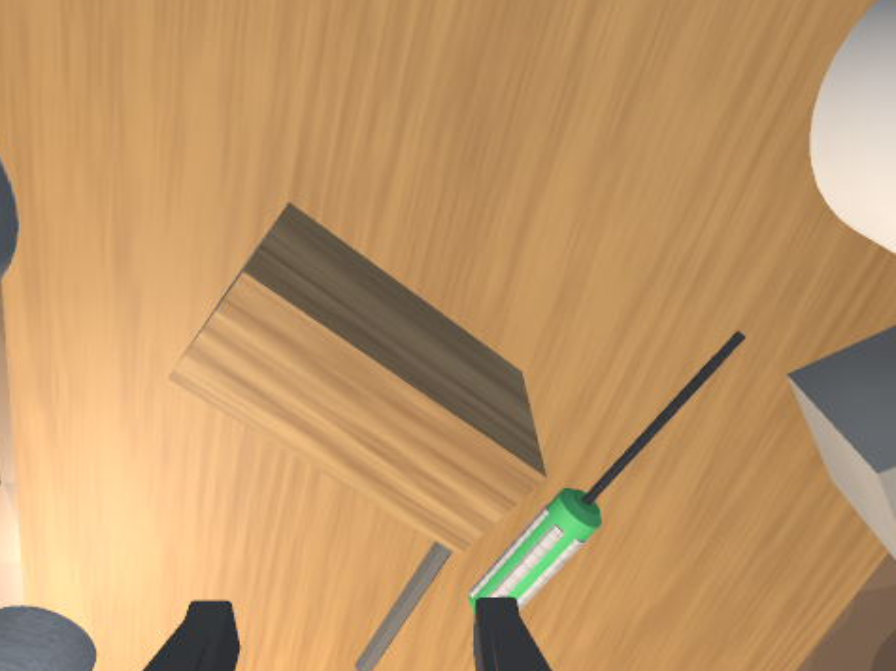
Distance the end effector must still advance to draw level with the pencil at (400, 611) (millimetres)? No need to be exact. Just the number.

107

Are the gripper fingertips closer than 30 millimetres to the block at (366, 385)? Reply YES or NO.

NO

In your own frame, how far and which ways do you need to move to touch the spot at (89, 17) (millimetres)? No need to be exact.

left 73 / up 87 / forward 119

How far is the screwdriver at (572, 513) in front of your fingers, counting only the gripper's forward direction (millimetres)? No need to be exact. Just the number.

97

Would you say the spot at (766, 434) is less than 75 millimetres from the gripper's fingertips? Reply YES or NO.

NO

